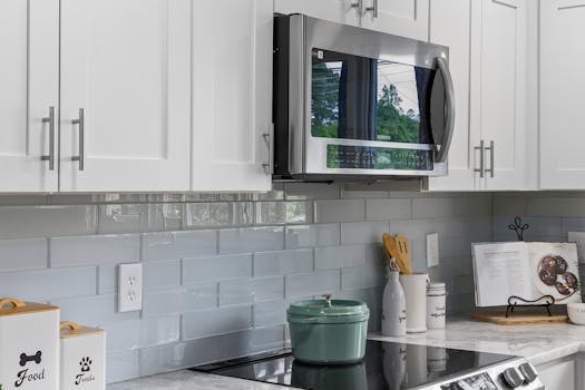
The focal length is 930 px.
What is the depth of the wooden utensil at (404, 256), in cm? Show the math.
Endpoints: (400, 234), (408, 274)
True span ≈ 14.1 cm
Span in the image = sqrt((408 - 400)^2 + (274 - 234)^2) = 41 px
Distance from the camera = focal length * true span / span in the image = 930 * 14.1 / 41 = 319.8 cm
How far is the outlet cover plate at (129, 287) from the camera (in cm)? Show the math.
Endpoints: (129, 263), (129, 312)
True span ≈ 12.4 cm
Span in the image = 312 - 263 = 49 px
Distance from the camera = focal length * true span / span in the image = 930 * 12.4 / 49 = 235.3 cm
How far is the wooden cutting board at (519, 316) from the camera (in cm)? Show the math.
Endpoints: (473, 318), (567, 315)
True span ≈ 34.7 cm
Span in the image = sqrt((567 - 473)^2 + (318 - 315)^2) = 94 px
Distance from the camera = focal length * true span / span in the image = 930 * 34.7 / 94 = 343.3 cm
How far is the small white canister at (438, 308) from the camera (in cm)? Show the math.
Endpoints: (436, 281), (436, 329)
True span ≈ 16.5 cm
Span in the image = 329 - 281 = 48 px
Distance from the camera = focal length * true span / span in the image = 930 * 16.5 / 48 = 319.7 cm
